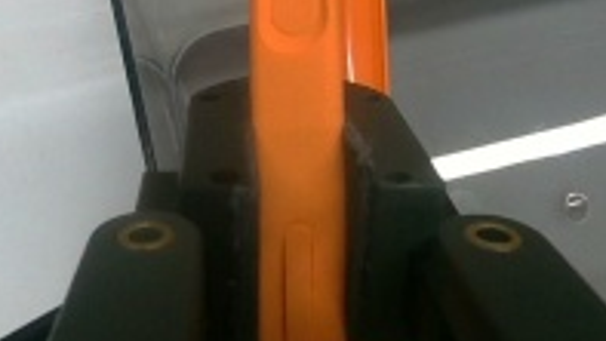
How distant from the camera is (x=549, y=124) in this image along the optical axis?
216 mm

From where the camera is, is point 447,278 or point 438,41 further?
point 438,41

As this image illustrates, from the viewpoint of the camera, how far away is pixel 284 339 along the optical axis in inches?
3.44

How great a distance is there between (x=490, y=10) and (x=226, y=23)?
86mm

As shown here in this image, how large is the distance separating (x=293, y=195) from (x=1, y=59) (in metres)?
0.157

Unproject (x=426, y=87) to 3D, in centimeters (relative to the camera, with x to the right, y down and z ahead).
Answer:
(3.8, -2.6, 21.6)

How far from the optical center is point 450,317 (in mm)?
76

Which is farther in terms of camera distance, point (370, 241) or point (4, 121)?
point (4, 121)

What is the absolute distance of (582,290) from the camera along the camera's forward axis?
73 millimetres

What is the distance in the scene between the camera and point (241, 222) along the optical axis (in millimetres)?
85

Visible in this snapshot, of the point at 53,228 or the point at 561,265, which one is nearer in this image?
the point at 561,265

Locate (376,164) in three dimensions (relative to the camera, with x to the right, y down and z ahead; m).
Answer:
(0.009, -0.001, 0.089)

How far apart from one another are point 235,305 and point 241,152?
0.069 ft

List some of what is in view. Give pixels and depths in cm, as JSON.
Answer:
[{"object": "orange phone case", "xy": [309, 59], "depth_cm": 9.6}]

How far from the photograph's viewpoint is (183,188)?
0.085 m

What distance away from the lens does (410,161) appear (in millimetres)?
91

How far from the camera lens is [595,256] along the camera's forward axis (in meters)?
0.207
